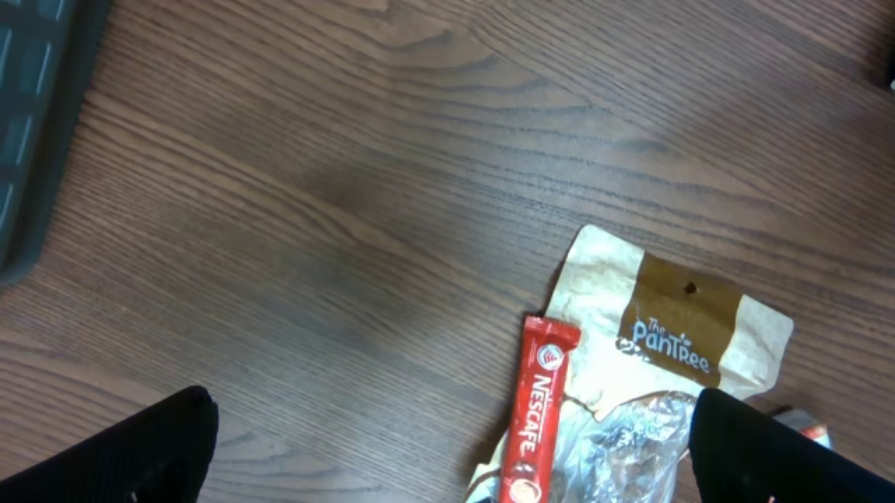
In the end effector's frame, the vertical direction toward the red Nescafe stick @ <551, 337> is down.
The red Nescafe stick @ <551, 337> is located 7.5 inches from the end effector's fingertips.
